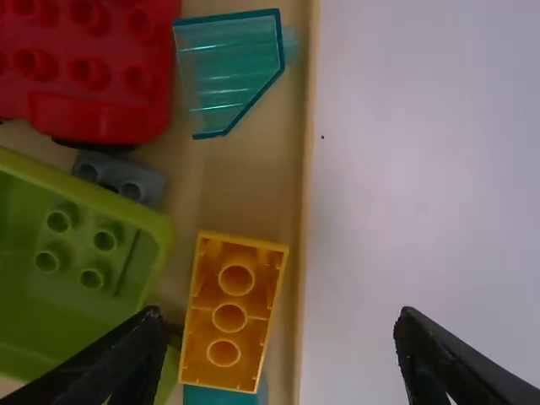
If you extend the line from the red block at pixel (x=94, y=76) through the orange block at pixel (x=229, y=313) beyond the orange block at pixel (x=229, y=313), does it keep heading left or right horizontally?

Right

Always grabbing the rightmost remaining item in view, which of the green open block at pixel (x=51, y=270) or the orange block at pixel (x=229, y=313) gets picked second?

The green open block

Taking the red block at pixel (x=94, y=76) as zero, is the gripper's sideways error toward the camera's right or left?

Right

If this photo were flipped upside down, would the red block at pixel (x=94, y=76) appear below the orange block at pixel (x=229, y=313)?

Yes

